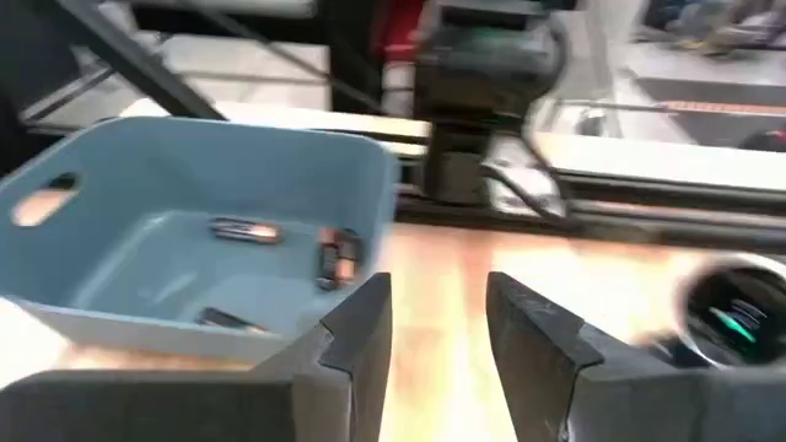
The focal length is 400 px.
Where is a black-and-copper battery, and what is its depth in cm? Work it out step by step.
Location: (230, 228)
Edges: (210, 225), (280, 236)
Size in the image = sqrt((280 - 210)^2 + (236 - 225)^2) = 71 px
Real size ≈ 5.3 cm
Depth = focal length * real size / size in the image = 400 * 5.3 / 71 = 29.9 cm
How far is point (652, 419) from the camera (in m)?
0.044
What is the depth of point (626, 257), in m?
0.308
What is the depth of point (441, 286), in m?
0.277
